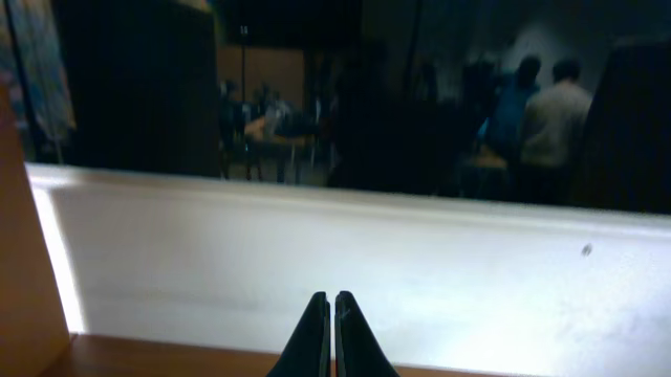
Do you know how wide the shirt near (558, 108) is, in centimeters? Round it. 11 cm, roughly.
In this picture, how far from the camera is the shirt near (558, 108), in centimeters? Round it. Somewhere near 60 cm.
